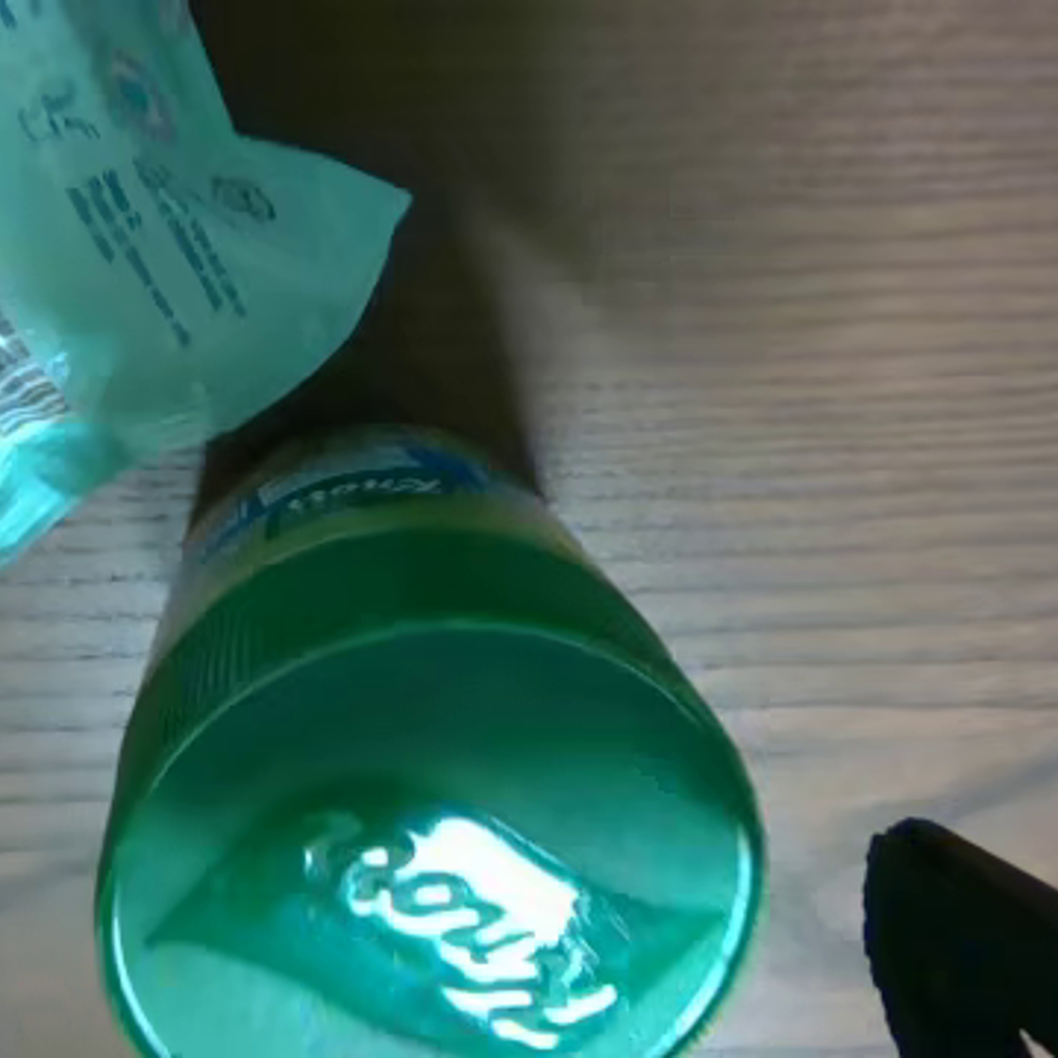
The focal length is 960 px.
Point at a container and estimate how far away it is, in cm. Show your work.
Pixel: (436, 856)
Edge pixels: (124, 743), (727, 743)
Span in pixels = 727 - 124 = 603 px
Real span: about 5.7 cm
Distance = focal length * real span / span in pixels = 960 * 5.7 / 603 = 9.1 cm
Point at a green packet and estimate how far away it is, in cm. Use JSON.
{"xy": [142, 254], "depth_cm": 10.8}
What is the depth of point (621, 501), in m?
0.17
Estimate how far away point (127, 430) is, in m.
0.13
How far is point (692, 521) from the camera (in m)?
0.17
